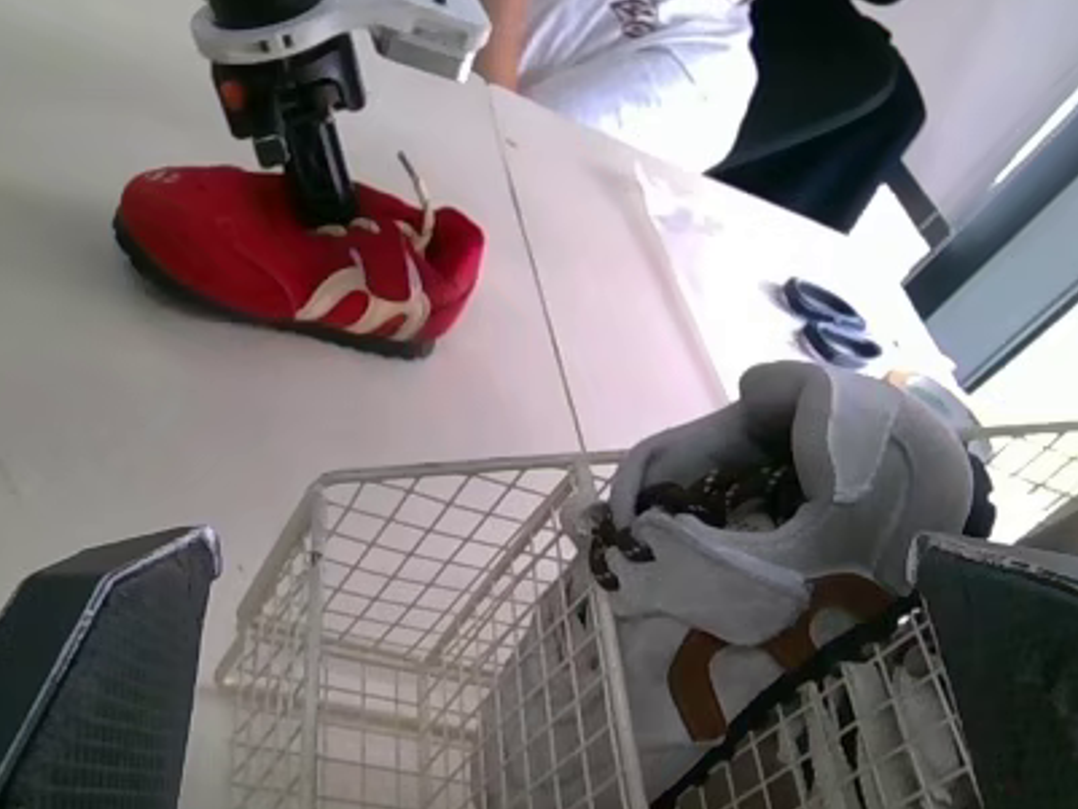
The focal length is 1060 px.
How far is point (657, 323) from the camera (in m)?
0.643
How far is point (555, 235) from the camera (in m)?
0.650
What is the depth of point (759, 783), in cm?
26.8
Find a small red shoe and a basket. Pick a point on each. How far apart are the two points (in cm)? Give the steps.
Small red shoe: at (211, 235), depth ≈ 42.1 cm
Basket: at (356, 780), depth ≈ 35.5 cm
Difference across the image ≈ 21.3 cm
Depth difference = 42.1 − 35.5 = 6.6 cm
Distance = √(difference across the image² + depth difference²) = √(21.3² + 6.6²) = 22.3 cm
